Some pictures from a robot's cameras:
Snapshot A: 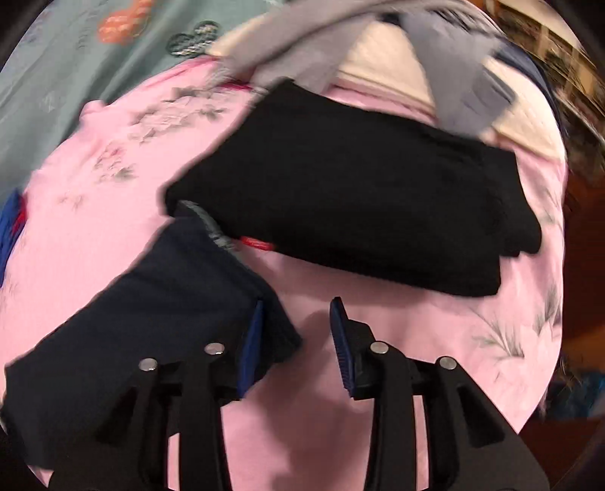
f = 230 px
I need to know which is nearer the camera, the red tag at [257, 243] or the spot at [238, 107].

The red tag at [257, 243], I think.

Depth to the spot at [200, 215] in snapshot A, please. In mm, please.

The camera is 147 mm from the spot at [200, 215] in snapshot A.

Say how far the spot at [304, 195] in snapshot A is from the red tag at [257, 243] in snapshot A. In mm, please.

Roughly 44 mm in a straight line.

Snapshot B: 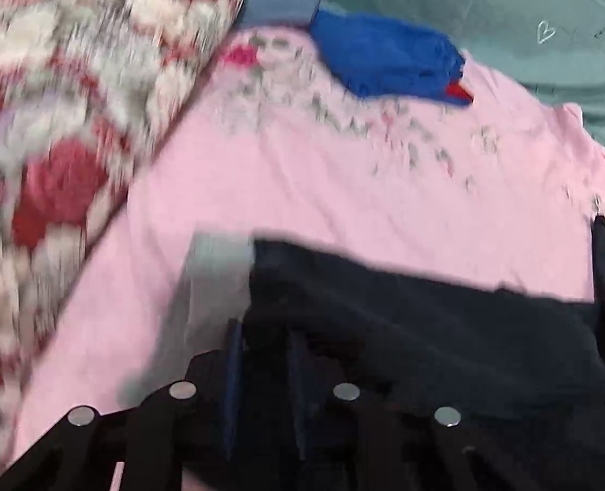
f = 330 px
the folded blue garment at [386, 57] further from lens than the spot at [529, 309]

Yep

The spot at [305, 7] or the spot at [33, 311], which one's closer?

The spot at [33, 311] is the nearer one.

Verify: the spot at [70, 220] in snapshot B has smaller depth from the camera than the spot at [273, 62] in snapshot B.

Yep

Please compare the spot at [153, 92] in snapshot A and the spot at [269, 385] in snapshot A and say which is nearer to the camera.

The spot at [269, 385] in snapshot A sits closer.

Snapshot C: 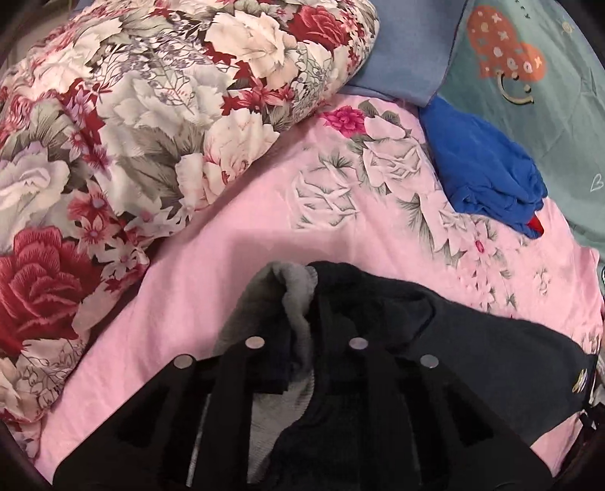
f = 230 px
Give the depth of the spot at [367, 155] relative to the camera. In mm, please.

Estimated at 208 mm.

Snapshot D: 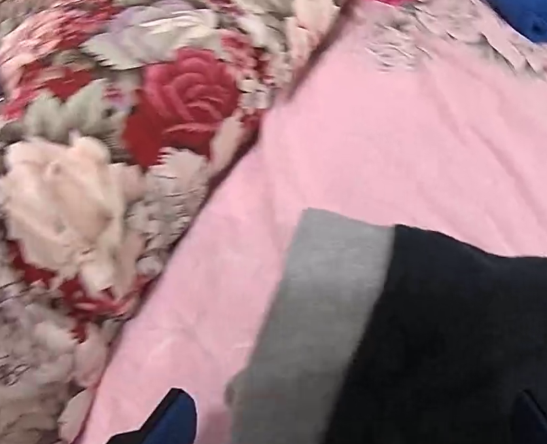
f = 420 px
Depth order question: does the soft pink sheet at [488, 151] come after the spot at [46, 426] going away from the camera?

Yep

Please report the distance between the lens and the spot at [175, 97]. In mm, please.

I'd say 195 mm.

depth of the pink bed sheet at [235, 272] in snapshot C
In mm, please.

Maybe 138 mm.

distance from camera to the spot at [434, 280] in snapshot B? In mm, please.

Roughly 234 mm from the viewpoint.

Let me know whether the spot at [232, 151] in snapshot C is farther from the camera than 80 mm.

Yep

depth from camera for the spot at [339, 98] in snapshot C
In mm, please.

269 mm from the camera.

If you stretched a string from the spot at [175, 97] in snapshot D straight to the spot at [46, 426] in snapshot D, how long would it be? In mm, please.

Best guess: 156 mm.

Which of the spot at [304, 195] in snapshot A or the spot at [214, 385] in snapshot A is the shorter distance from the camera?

The spot at [214, 385] in snapshot A is nearer the lens.

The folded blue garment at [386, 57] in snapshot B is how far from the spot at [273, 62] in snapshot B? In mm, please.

About 140 mm.

